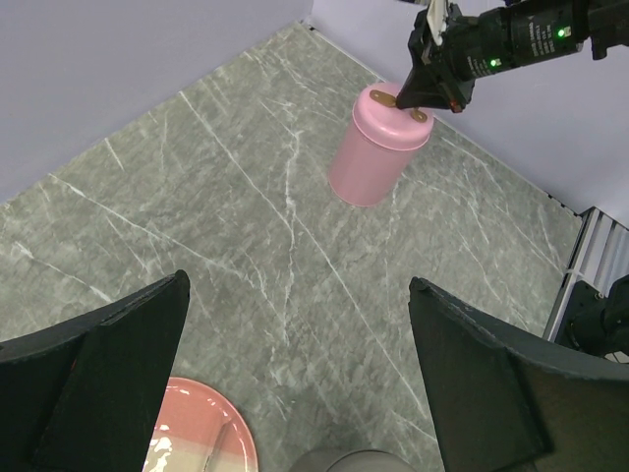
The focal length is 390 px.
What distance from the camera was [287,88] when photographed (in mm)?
704

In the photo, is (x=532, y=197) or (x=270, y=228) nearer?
(x=270, y=228)

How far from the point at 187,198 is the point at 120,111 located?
0.17 metres

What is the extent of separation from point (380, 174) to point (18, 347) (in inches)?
20.20

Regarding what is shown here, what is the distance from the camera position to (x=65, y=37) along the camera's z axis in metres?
0.43

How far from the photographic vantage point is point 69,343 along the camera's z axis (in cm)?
8.0

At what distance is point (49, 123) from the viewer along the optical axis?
0.48 metres

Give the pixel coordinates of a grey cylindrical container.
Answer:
(354, 460)

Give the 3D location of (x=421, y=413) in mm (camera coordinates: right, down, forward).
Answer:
(139, 226, 493)

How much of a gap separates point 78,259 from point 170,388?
204mm

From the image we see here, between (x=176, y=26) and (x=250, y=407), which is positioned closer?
(x=250, y=407)

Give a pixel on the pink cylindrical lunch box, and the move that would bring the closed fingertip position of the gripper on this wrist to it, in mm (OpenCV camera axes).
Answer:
[369,157], offset (83, -129, 381)

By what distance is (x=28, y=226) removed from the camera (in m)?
0.49

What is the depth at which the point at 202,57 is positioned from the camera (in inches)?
25.36

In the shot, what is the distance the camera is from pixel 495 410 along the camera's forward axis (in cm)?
7.9

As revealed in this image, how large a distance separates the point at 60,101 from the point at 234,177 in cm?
24.0

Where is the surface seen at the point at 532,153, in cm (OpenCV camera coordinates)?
(43.3, -16.7, 75.4)

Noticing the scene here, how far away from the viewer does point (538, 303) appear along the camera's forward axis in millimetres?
615

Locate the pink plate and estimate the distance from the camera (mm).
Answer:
(196, 434), 418 mm

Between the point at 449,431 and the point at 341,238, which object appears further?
the point at 341,238
